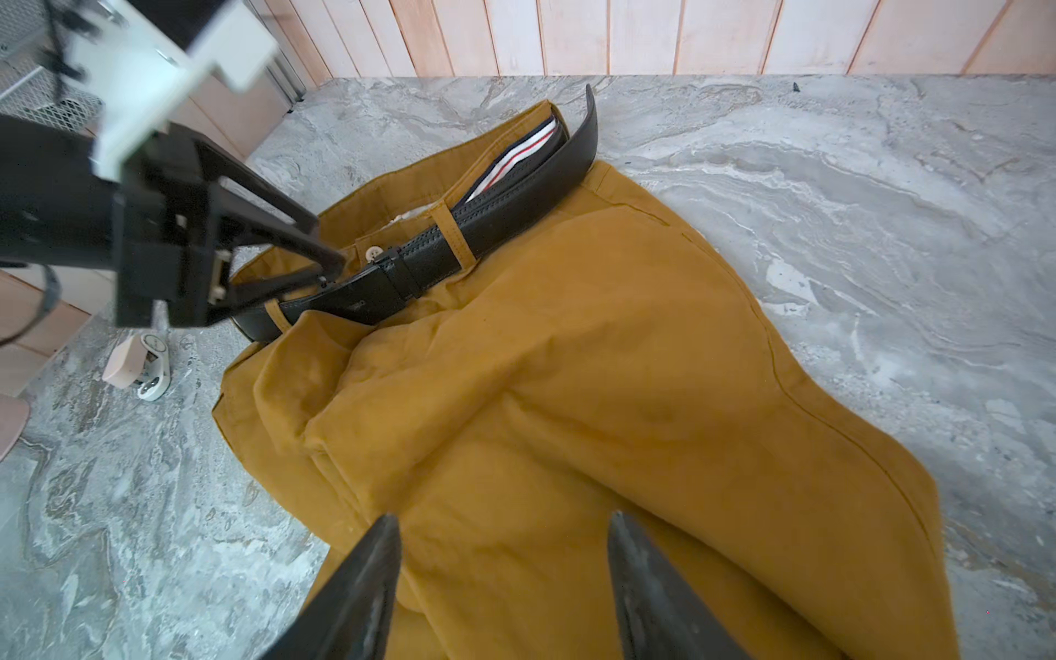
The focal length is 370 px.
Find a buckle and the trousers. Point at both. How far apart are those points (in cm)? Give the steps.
Buckle: pixel (361, 292), depth ≈ 27.7 cm
Trousers: pixel (600, 372), depth ≈ 20.4 cm
Offset across the image ≈ 16.8 cm
Depth offset = 27.7 − 20.4 = 7.3 cm
Total distance = √(offset across the image² + depth offset²) = √(16.8² + 7.3²) = 18.3 cm
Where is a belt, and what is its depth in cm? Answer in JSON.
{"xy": [515, 188], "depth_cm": 26.7}
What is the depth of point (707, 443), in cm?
18.3
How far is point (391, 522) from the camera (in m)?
0.089
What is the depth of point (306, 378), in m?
0.239
